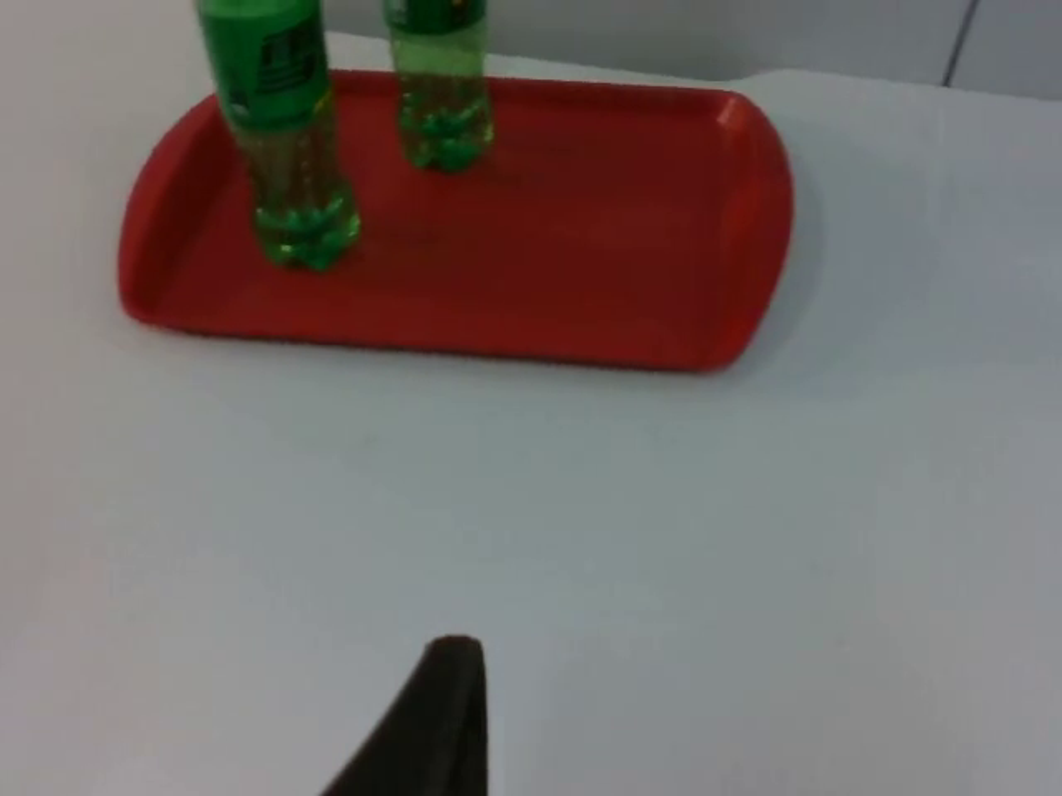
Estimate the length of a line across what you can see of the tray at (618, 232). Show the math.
Physical span ~ 38.4 cm
Opposite edges: (129, 199), (788, 235)
Span in pixels = sqrt((788 - 129)**2 + (235 - 199)**2) = 660 px
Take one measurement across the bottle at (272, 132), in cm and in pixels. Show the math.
Physical span ~ 5.1 cm
Opposite edges: (236, 139), (334, 121)
Span in pixels = sqrt((334 - 236)**2 + (139 - 121)**2) = 100 px
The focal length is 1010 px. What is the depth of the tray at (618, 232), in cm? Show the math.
Distance from the camera = focal length * physical span / span in pixels = 1010 * 38.4 / 660 = 58.8 cm
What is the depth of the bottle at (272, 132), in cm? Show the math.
Distance from the camera = focal length * physical span / span in pixels = 1010 * 5.1 / 100 = 51.5 cm
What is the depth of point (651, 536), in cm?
46.6
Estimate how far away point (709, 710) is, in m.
0.41
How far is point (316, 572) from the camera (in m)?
0.46
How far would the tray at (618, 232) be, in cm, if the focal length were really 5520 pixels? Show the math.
Distance from the camera = focal length * physical span / span in pixels = 5520 * 38.4 / 660 = 321.2 cm
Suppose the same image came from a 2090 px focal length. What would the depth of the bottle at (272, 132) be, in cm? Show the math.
Distance from the camera = focal length * physical span / span in pixels = 2090 * 5.1 / 100 = 106.6 cm
